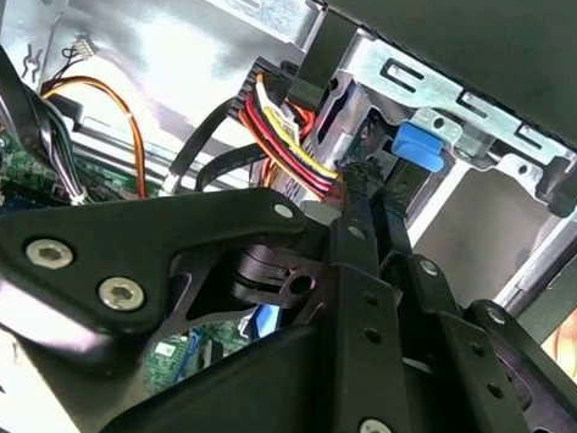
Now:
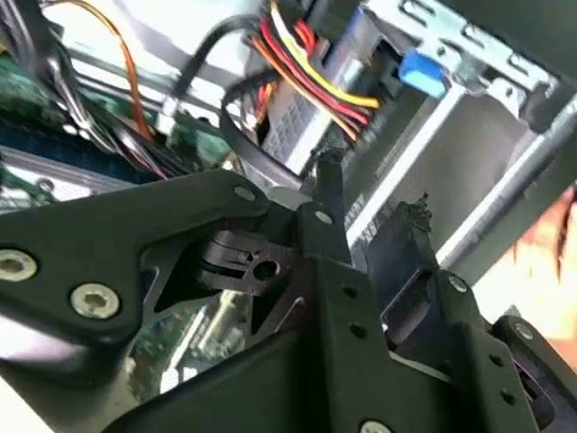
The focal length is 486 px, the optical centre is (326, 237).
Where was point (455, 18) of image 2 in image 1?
[449, 85]
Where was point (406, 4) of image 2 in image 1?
[390, 69]
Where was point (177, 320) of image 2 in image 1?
hidden
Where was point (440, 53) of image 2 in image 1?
[438, 124]
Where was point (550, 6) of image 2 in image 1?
[561, 71]
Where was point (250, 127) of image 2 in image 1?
hidden
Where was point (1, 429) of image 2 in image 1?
on the gripper
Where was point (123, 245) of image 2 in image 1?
on the gripper
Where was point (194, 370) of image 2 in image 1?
out of view
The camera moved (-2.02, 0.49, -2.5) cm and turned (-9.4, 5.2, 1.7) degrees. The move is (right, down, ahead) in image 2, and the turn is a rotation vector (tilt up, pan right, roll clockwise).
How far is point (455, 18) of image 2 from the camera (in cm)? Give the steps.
Match in image 1: (449, 85)
Lens distortion: small
Corrected for the turn = (449, 85) rotated by (9.4, -5.2, -1.7) degrees = (404, -7)
Shift in x = 404 - 455 = -51 px
Pixels from centre = 404 - 326 = 78 px
Depth = (focal length · move right - pixels from centre · move ahead) / shift = (486 · (-2.02) - 78 · (-2.5)) / (-51) = (-981.72 - (-195)) / (-51) = -786.72 / (-51) = 15.4 cm
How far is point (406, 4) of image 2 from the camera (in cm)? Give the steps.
Match in image 1: (390, 69)
Lens distortion: small
Corrected for the turn = (390, 69) rotated by (9.4, -5.2, -1.7) degrees = (342, -26)
Shift in x = 342 - 406 = -64 px
Pixels from centre = 342 - 326 = 16 px
Depth = (focal length · move right - pixels from centre · move ahead) / shift = (486 · (-2.02) - 16 · (-2.5)) / (-64) = (-981.72 - (-40)) / (-64) = -941.72 / (-64) = 14.7 cm
